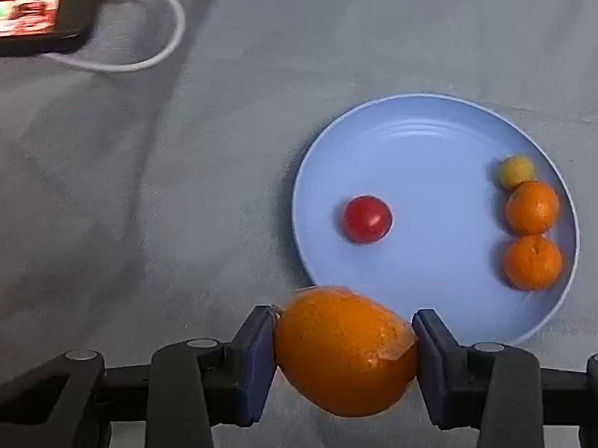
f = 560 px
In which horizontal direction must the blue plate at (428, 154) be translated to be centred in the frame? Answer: Left
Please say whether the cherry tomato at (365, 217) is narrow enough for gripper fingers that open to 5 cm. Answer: Yes
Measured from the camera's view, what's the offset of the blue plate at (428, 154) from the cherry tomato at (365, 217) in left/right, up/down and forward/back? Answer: Right 4.8 cm, up 4.4 cm and forward 4.9 cm
